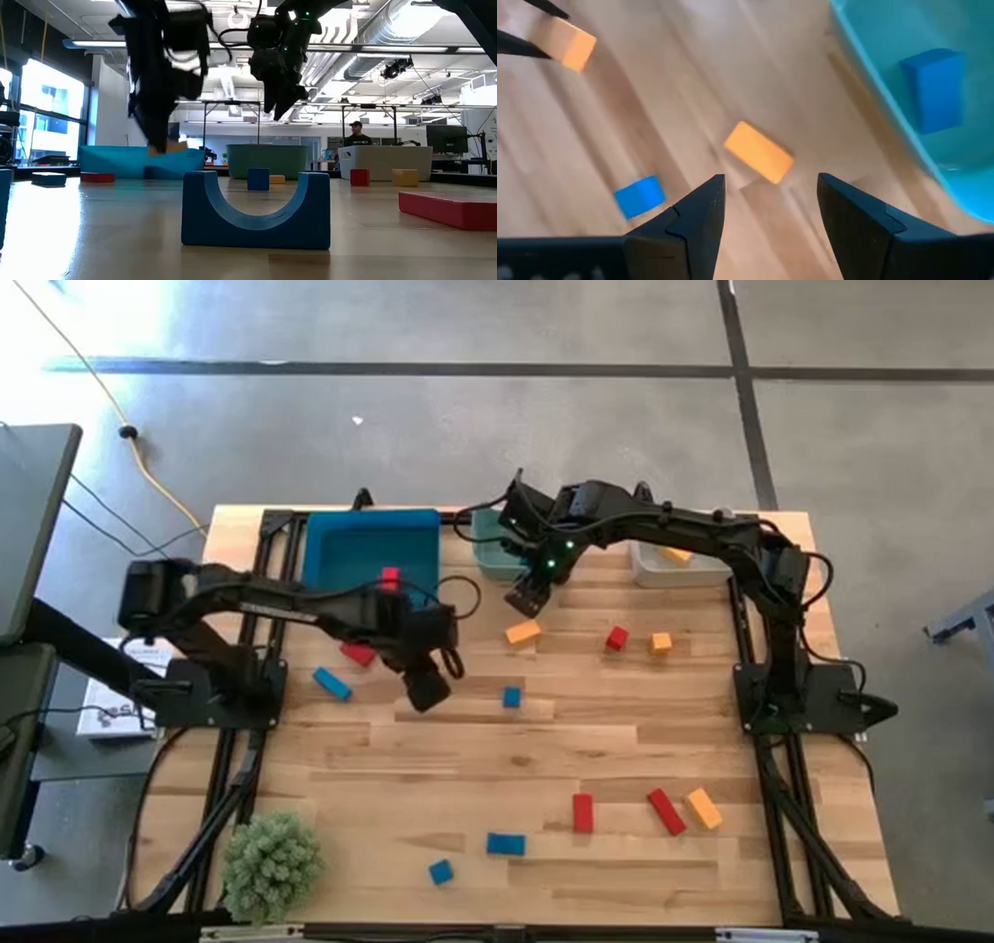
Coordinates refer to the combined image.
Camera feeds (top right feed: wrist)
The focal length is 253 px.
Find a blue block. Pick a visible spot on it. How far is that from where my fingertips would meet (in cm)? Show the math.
Where the fingertips would meet: pixel (773, 184), depth: about 10.9 cm
Blue block: pixel (935, 88), depth: about 19.5 cm
Forward = object depth - fingertip depth = 19.5 - 10.9 = 8.6 cm
Right of the fingertips: about 13.6 cm
Down from the fingertips: about -6.0 cm
Straight-line distance = sqrt(forward^2 + right^2 + down^2) = sqrt(8.6^2 + 13.6^2 + (-6.0)^2) = 17.2 cm
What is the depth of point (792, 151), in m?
0.242
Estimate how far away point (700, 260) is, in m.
0.072
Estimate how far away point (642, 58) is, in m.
0.256
